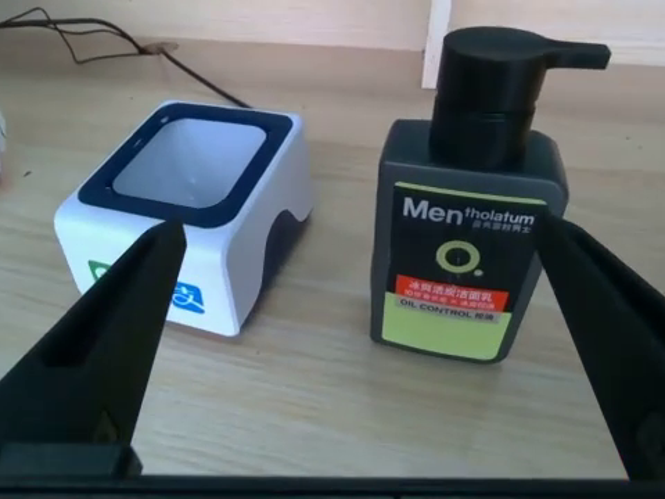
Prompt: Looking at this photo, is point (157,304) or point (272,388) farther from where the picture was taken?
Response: Point (272,388) is farther.

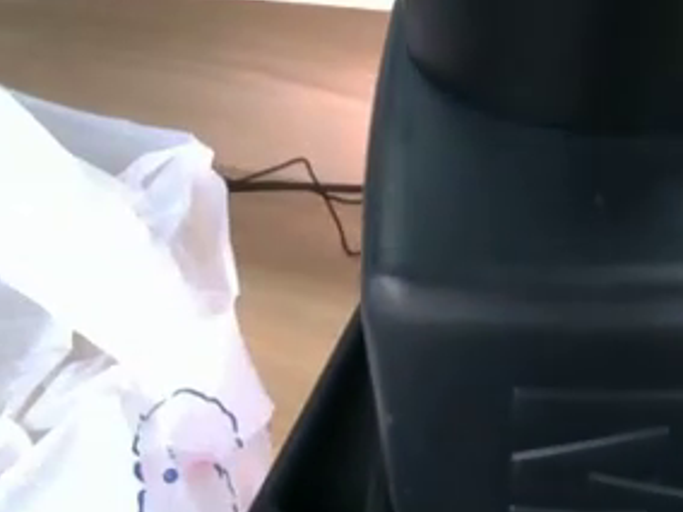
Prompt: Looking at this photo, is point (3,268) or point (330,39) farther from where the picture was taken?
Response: Point (330,39) is farther.

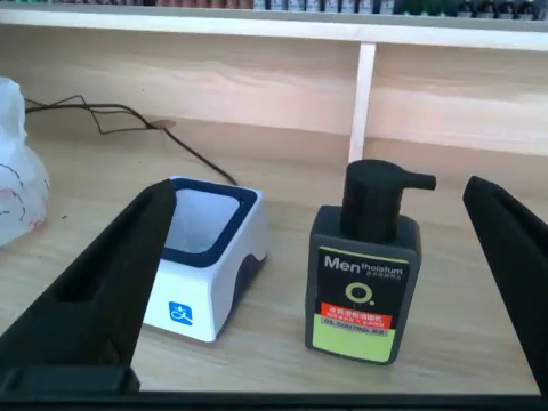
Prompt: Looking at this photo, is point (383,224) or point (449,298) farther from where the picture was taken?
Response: Point (449,298) is farther.

